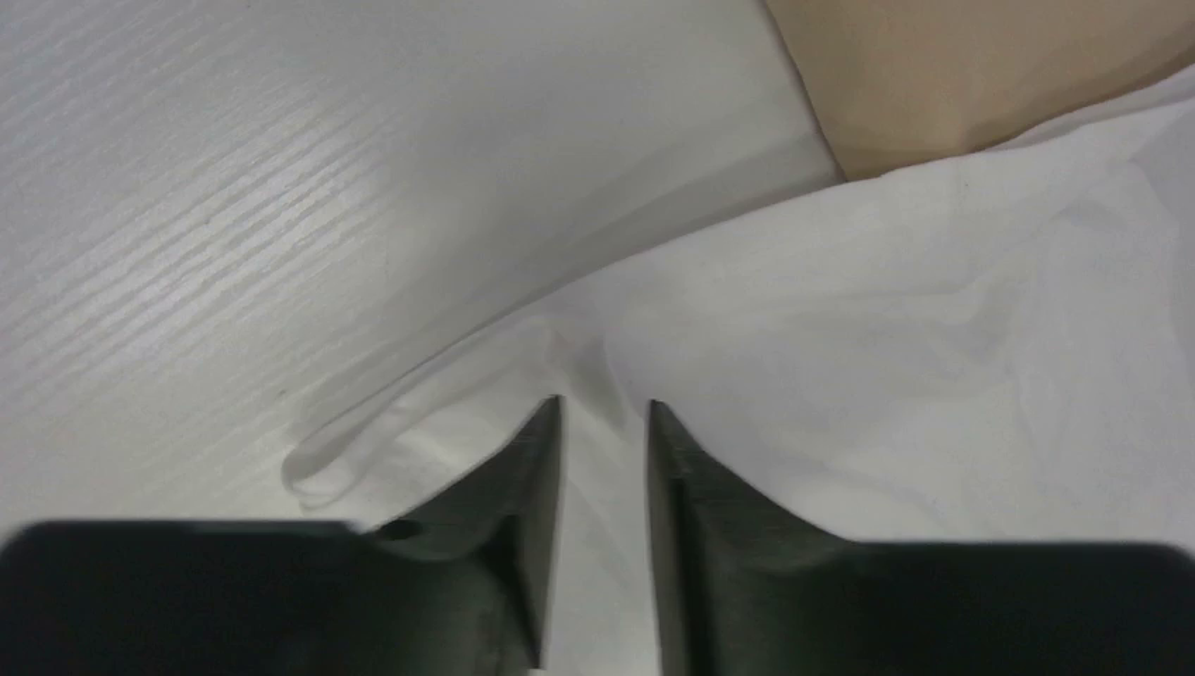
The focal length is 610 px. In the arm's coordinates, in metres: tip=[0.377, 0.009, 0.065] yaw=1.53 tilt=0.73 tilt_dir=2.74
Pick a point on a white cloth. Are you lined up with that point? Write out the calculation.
White cloth: at (911, 341)
Spot straight below the gripper: (553, 363)
Error right in the image ~ 0.144 m
Error up in the image ~ 0.000 m
Image right, in the arm's axes = (cos(yaw), sin(yaw)) = (cos(1.53), sin(1.53)) = (0.041, 0.999)
Image up, in the arm's axes = (-sin(yaw), cos(yaw)) = (-0.999, 0.041)
Move = error right * image right + error up * image up = 0.144 * (0.041, 0.999) + 0.000 * (-0.999, 0.041) = (0.006, 0.144) m
New position = tip + move = (0.377, 0.009) + (0.006, 0.144) = (0.383, 0.153) m
Length of the move = sqrt(0.006**2 + 0.144**2) = 0.144 m
Lined up (within 0.02 m)? 0.144 >= 0.02, so no
